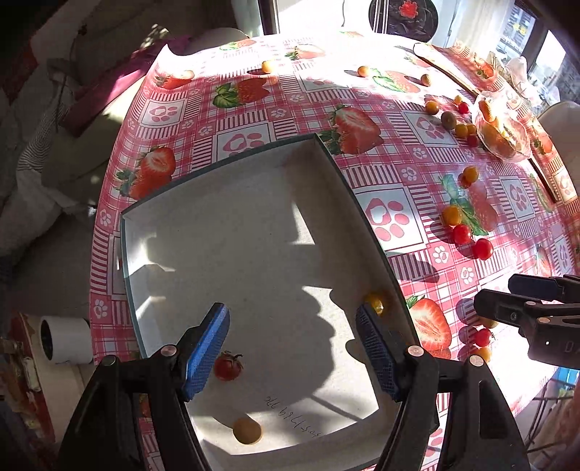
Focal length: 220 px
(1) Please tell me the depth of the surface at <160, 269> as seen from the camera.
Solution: About 7.7 inches.
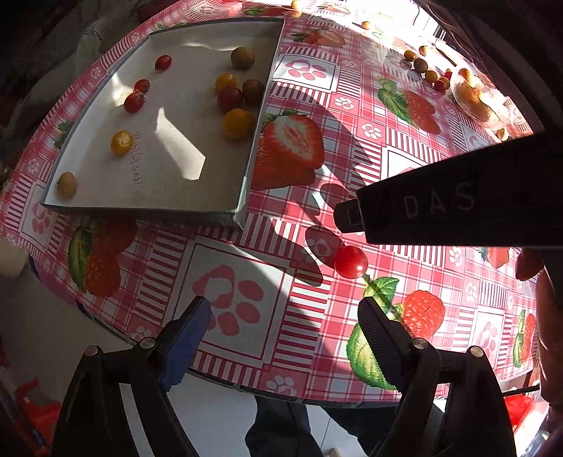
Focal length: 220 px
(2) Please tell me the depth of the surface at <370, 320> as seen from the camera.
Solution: About 3.7 inches.
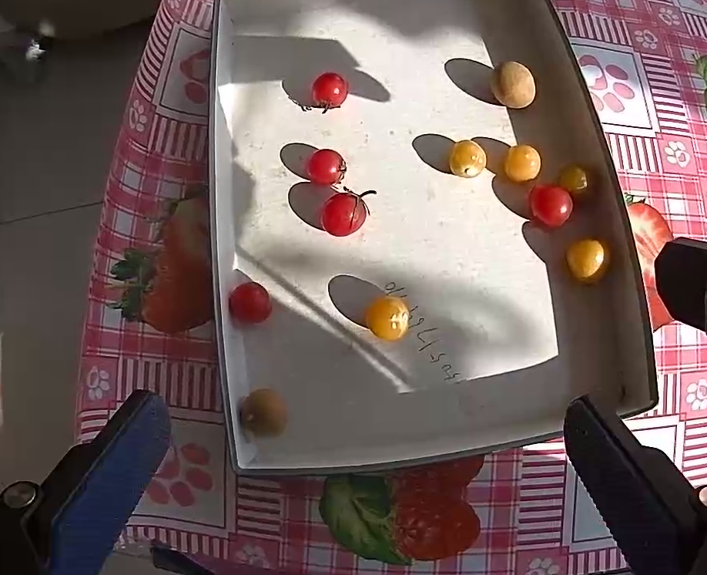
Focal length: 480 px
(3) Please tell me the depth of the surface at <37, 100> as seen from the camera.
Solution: About 40.5 inches.
